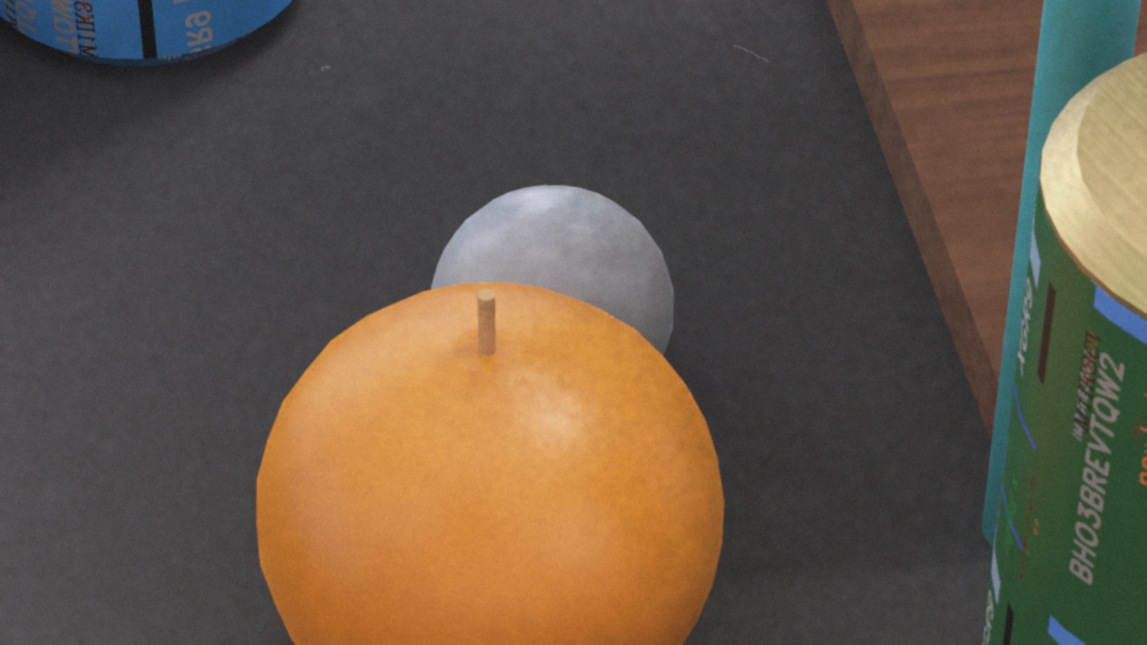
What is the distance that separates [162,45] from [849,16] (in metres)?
0.129

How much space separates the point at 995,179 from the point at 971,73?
3.1 cm

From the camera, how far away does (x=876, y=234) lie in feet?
1.909

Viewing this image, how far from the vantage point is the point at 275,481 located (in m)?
0.467

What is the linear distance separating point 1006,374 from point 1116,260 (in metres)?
0.114

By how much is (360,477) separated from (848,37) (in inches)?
7.86

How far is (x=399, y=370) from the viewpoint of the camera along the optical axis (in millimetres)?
461

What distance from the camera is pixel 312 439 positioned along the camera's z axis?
1.516ft

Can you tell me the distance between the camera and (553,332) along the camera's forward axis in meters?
0.466

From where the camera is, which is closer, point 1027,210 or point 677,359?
point 1027,210

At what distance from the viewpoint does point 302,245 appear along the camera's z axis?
0.579 meters

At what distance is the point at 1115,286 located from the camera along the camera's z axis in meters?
0.387

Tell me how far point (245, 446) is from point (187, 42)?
0.339 feet

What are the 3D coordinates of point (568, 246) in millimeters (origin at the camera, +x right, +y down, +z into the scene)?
(-1, -12, 518)

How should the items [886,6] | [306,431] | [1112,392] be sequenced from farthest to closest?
[886,6] → [306,431] → [1112,392]

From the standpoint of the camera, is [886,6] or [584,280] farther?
[886,6]

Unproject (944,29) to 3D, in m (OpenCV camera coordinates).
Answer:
(0.069, -0.054, 0.607)

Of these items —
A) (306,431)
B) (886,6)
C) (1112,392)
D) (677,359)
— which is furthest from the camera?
(886,6)

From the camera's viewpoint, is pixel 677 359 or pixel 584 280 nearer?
pixel 584 280

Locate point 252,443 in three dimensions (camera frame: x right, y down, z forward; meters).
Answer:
(-0.053, 0.020, 0.540)

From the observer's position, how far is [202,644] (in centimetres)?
50.5

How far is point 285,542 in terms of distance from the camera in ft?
1.522

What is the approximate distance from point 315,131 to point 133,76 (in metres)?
0.039
